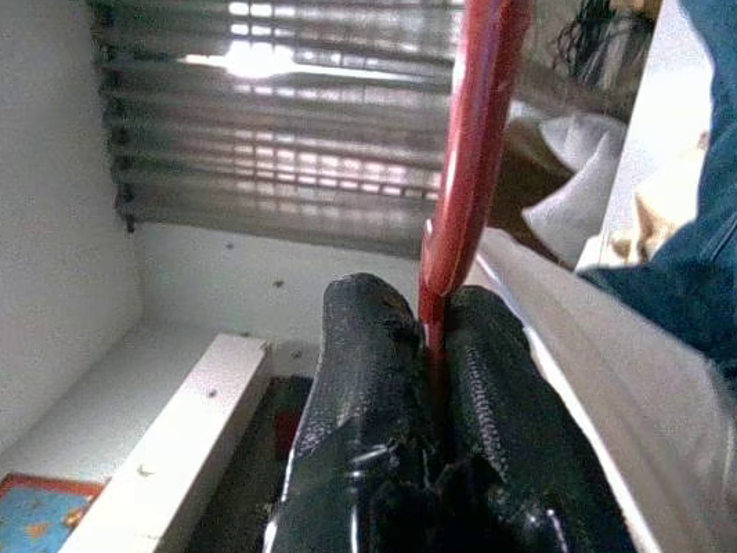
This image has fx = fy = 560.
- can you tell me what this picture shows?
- it's a sideways view of a room where a black gripper holds a shiny red bar, with a curtained window, white walls and a bed-like surface with pale fabric around it.
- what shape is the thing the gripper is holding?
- it's long and narrow, like a bar or rod.
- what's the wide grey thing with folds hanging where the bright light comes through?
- it's a curtain hanging over a window.
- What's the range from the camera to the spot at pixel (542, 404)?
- approx. 66 millimeters
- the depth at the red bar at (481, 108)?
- approx. 61 millimeters
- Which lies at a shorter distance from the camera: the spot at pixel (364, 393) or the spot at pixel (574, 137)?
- the spot at pixel (364, 393)
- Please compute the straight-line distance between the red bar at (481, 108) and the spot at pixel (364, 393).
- approx. 34 millimeters
